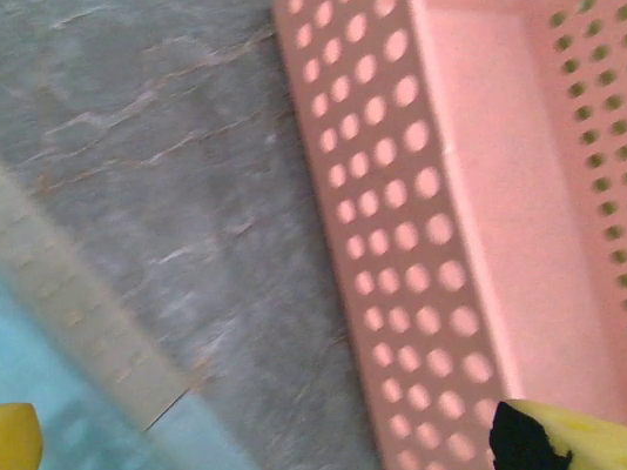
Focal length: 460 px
Operator: How far forward of the tool tip is the pink basket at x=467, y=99, along the tool axis?
A: 20.6 cm B: 5.2 cm C: 10.3 cm
Robot: A
Operator: Please state the horizontal and vertical adjustment that aligns the gripper's axis with the pink basket.
A: right: 11.5 cm, then down: 3.7 cm B: left: 11.5 cm, then up: 3.7 cm C: left: 11.5 cm, then down: 3.7 cm D: right: 11.5 cm, then up: 3.7 cm
Robot: D
